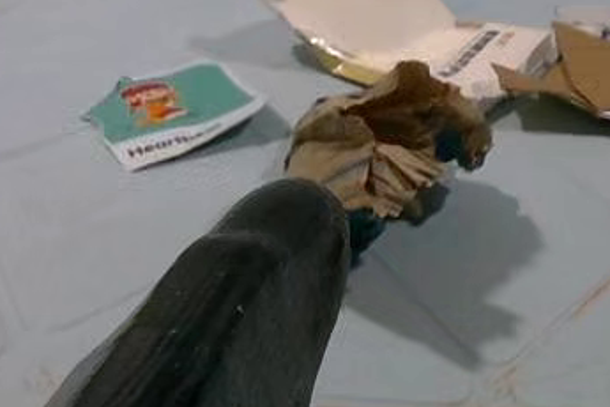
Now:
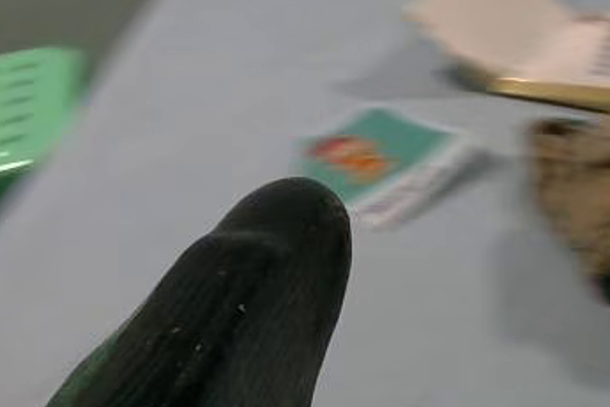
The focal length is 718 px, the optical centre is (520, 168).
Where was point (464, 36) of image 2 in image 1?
[311, 12]
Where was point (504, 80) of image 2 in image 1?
[338, 61]
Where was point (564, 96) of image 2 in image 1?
hidden
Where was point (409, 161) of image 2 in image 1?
[197, 115]
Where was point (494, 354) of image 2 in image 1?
hidden
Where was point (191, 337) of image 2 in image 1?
on the gripper
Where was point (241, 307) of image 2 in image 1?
on the gripper
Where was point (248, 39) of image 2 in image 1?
out of view
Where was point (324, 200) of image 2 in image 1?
on the gripper
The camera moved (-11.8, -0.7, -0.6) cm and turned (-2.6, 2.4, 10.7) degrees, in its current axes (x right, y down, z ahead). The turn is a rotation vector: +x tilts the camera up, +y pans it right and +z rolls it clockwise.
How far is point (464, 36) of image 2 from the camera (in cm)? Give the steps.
In image 1: (311, 12)
Lens distortion: small
Without the rotation = (311, 12) rotated by (2.6, -2.4, -10.7) degrees = (247, 21)
Disparity in x = 247 - 464 = -217 px
Pixels from centre = 247 - 520 = -273 px
Depth = (focal length * move right - pixels from centre * move ahead) / disparity = (718 * (-11.8) - (-273) * (-0.6)) / (-217) = (-8472.4 - 163.8) / (-217) = -8636.2 / (-217) = 39.8 cm
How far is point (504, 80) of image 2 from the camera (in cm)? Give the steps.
In image 1: (338, 61)
Lens distortion: small
Without the rotation = (338, 61) rotated by (2.6, -2.4, -10.7) degrees = (284, 65)
Disparity in x = 284 - 504 = -220 px
Pixels from centre = 284 - 520 = -236 px
Depth = (focal length * move right - pixels from centre * move ahead) / disparity = (718 * (-11.8) - (-236) * (-0.6)) / (-220) = (-8472.4 - 141.6) / (-220) = -8614 / (-220) = 39.2 cm
